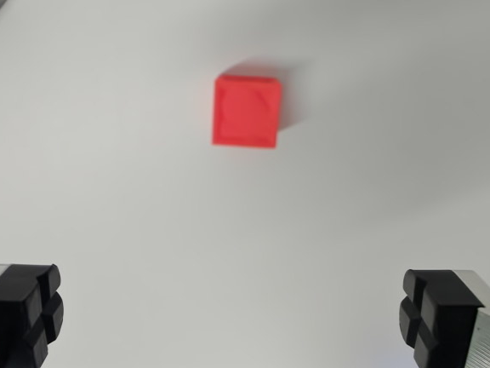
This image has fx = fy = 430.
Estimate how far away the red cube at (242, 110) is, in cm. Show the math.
Real size ≈ 5.2 cm
Endpoints: (214, 109), (278, 113)
Size in pixels = √((278 − 214)² + (113 − 109)²) = 64 px
Distance from the camera = focal length × real size ÷ size in pixels = 430 × 5.2 ÷ 64 = 34.9 cm
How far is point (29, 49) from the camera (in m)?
0.385
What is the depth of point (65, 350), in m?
0.480
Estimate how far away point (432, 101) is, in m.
0.394
